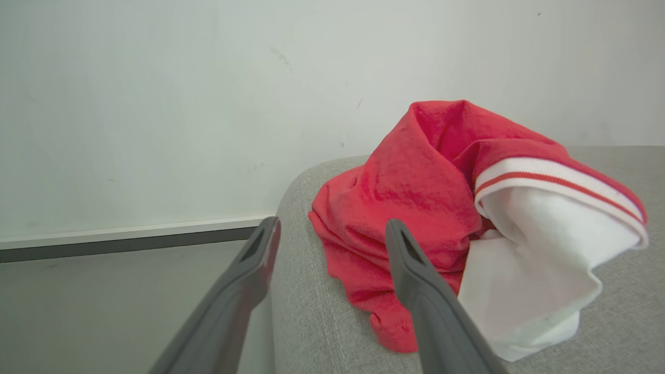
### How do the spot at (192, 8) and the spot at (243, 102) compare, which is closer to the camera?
spot at (192, 8)

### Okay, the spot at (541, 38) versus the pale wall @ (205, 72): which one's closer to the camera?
pale wall @ (205, 72)

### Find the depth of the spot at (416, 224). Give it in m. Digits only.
0.160

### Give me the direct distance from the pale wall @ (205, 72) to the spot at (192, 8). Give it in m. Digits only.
0.093

